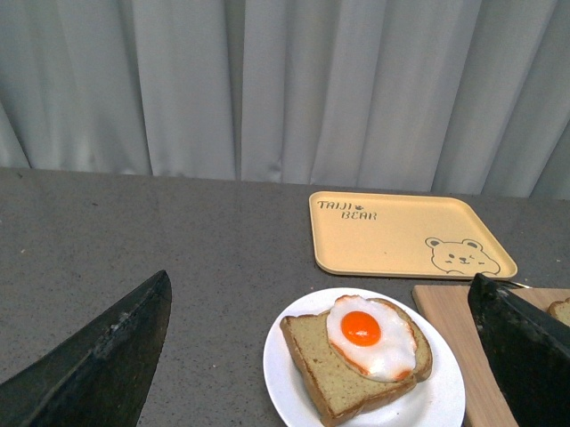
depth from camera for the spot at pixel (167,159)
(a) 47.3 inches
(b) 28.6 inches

b

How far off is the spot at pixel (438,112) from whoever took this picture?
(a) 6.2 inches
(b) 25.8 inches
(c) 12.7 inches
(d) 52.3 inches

b

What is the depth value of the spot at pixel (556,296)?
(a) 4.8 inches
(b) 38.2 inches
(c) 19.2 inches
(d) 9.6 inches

c

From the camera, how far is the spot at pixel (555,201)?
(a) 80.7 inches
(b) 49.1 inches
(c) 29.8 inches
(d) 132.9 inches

c

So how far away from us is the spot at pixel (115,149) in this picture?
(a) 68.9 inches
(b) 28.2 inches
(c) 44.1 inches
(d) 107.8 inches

b

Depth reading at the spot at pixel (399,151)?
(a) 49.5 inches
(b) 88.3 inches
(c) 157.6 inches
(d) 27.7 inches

d

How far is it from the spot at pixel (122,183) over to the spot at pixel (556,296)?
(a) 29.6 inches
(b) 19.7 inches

a

